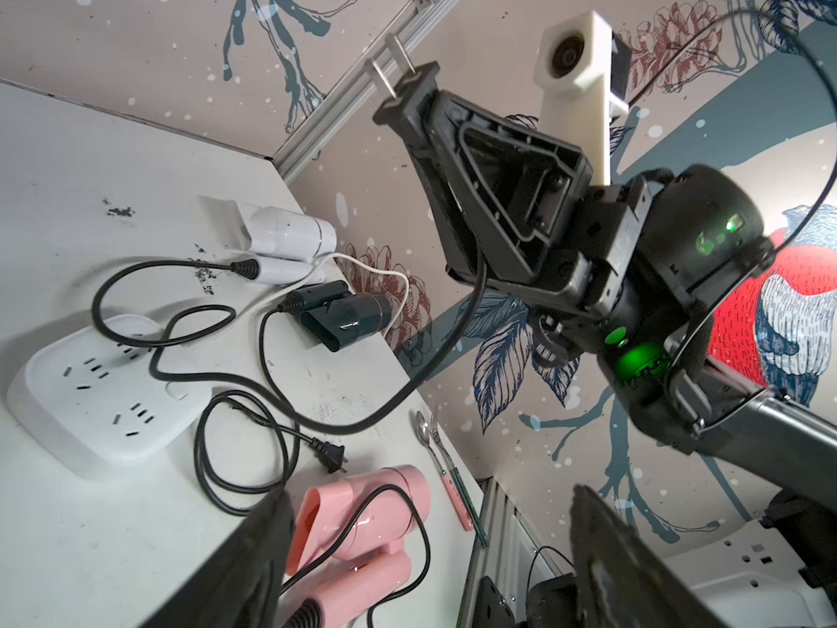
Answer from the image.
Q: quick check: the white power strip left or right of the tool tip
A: left
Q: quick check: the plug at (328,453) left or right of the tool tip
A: left
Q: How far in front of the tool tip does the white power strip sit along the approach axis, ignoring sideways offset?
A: 123 millimetres
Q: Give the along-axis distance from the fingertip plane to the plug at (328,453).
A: 224 millimetres
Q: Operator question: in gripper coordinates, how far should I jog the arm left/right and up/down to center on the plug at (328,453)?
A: left: 111 millimetres, down: 239 millimetres
